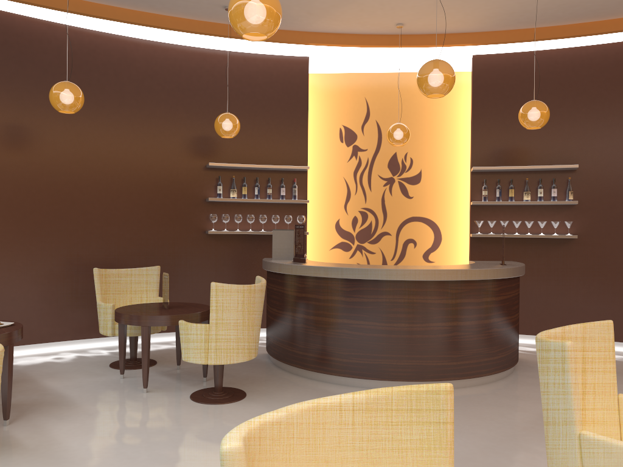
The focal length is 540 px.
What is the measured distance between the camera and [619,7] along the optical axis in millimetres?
6114

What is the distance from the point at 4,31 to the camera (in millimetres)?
5919

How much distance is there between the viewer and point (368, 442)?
1.46m

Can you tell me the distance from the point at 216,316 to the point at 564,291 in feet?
15.7

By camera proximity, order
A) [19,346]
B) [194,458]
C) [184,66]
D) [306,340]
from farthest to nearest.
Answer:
[184,66] → [19,346] → [306,340] → [194,458]

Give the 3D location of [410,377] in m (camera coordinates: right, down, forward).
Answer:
(0.89, 1.29, 4.83)

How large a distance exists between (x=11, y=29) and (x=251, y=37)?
168 inches

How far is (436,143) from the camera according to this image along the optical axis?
7.99 metres

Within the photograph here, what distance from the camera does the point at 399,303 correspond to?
15.8 ft

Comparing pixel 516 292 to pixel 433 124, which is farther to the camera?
pixel 433 124

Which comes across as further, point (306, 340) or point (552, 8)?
point (552, 8)

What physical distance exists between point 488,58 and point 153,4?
168 inches

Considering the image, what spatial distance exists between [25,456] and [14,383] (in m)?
1.81

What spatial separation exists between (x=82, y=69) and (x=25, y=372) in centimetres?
348

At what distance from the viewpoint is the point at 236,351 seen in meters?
4.36

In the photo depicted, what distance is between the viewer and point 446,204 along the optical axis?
7985mm

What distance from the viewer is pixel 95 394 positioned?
464cm

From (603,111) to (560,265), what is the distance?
199 centimetres

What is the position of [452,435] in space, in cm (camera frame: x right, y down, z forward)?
(38, 55, 146)

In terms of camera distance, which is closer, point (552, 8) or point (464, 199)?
point (552, 8)

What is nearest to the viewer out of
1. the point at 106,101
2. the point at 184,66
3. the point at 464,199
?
the point at 106,101

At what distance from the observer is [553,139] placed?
693 cm

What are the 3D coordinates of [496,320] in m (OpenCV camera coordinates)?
(1.75, 0.83, 5.12)
